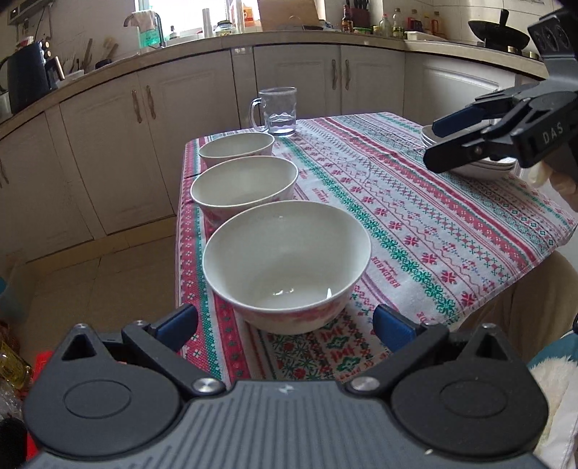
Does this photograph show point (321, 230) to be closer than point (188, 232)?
Yes

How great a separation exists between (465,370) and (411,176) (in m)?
0.35

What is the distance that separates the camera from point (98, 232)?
3.549 feet

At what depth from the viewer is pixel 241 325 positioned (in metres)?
0.19

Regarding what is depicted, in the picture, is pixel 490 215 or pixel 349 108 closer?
pixel 490 215

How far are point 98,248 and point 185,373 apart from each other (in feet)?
4.60

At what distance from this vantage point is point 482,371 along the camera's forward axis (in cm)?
5.3

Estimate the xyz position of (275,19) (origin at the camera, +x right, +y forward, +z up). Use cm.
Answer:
(-5.7, 110.4, 123.5)

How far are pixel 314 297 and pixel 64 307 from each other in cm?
125.8

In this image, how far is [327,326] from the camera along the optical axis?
7.26 inches

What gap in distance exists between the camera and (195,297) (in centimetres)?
21.6

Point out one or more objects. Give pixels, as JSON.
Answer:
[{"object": "glass mug", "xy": [278, 110]}]

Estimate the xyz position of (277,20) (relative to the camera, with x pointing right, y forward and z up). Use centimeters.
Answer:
(-4.7, 110.8, 122.8)

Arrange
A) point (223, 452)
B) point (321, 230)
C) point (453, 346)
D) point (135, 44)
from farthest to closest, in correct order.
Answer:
point (135, 44) > point (321, 230) > point (453, 346) > point (223, 452)

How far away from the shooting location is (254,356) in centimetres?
17.1

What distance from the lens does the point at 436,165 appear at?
15.4 cm

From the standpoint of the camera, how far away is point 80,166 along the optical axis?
87.8 centimetres

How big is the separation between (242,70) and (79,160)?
78.5 centimetres
